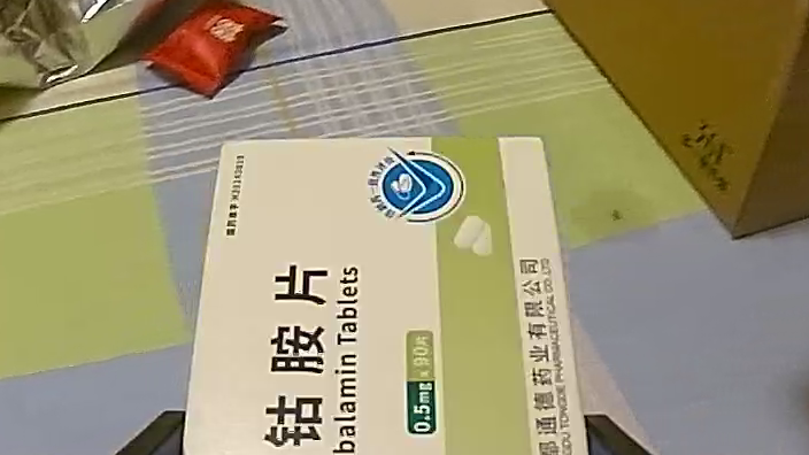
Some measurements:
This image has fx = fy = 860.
If someone blew on the red sachet at pixel <216, 48> from the side facing away from the middle of the photo, which way would it drift in the image, left or right? Answer: right
Suppose the silver foil pouch was accidentally set down in the red sachet at pixel <216, 48>'s spot. To return it, should it go right or left in this view? Answer: left
